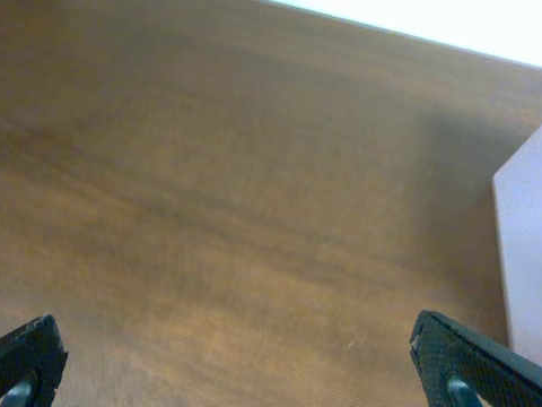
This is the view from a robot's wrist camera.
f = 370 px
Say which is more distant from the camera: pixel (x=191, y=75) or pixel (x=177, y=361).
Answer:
pixel (x=191, y=75)
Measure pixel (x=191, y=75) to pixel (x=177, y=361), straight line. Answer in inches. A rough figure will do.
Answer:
12
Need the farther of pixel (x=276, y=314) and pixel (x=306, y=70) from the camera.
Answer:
pixel (x=306, y=70)
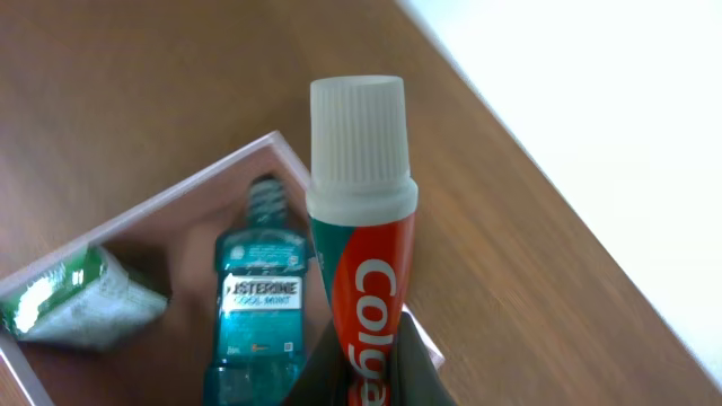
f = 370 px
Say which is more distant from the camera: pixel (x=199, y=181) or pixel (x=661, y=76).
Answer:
pixel (x=661, y=76)
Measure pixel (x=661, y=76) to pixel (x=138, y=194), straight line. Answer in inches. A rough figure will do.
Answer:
17
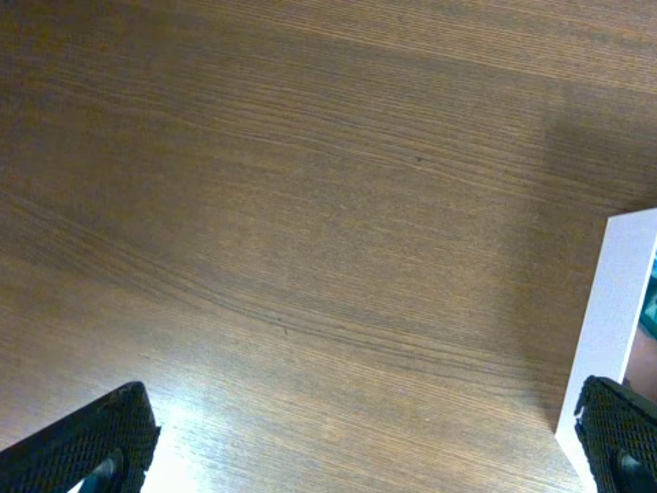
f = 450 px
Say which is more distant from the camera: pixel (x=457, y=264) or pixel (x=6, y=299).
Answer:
pixel (x=6, y=299)
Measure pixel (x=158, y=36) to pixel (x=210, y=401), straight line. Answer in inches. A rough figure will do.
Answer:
14
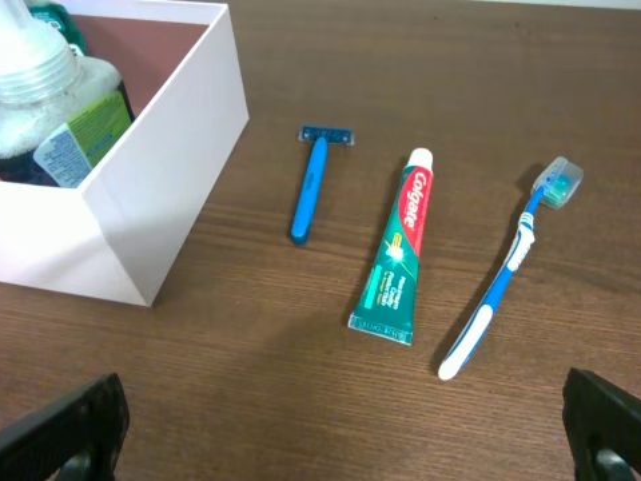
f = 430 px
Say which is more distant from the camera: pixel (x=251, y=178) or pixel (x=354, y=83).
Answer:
pixel (x=354, y=83)
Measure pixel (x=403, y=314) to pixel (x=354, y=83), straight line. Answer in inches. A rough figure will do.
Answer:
10
